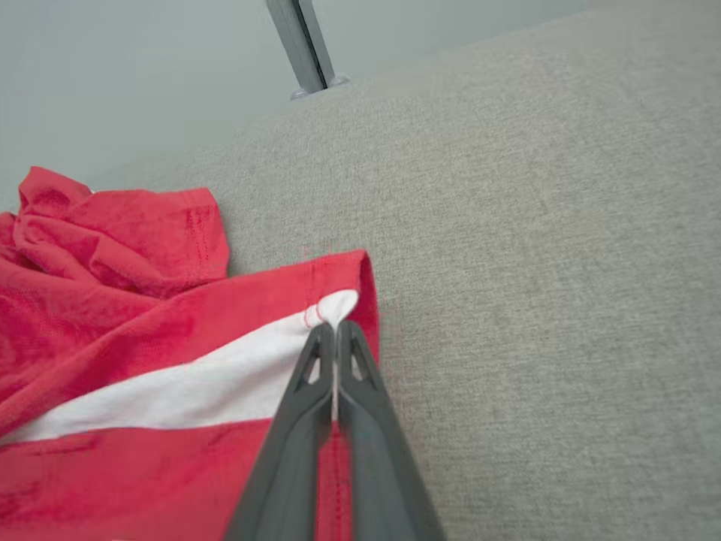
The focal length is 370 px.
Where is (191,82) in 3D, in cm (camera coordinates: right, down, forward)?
(-29.0, -32.4, 61.2)

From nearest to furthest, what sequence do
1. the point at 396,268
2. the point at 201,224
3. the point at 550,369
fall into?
the point at 550,369
the point at 396,268
the point at 201,224

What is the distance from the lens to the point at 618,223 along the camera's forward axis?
0.149m

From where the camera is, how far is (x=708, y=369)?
0.363 ft

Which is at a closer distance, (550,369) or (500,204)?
(550,369)

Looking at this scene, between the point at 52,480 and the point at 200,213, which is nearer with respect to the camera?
the point at 52,480

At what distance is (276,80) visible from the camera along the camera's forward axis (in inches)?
24.29

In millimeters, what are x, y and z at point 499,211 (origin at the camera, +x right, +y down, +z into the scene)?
(61, -26, 170)

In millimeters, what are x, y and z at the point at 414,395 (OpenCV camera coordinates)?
(18, 43, 129)

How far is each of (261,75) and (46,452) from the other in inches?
24.63

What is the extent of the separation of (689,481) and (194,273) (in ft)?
0.612

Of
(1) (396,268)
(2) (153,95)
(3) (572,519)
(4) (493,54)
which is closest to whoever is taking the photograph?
(3) (572,519)

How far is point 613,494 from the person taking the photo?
10.0 centimetres

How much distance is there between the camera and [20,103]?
61.7 cm

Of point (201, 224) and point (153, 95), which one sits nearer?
point (201, 224)

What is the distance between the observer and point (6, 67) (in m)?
0.566

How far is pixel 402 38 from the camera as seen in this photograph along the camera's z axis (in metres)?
0.574

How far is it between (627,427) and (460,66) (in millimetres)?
250

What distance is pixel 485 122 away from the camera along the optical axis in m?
0.214

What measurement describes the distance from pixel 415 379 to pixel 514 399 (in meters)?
0.031

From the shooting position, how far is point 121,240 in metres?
0.186

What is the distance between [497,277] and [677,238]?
0.061 meters

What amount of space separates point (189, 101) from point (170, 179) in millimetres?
438
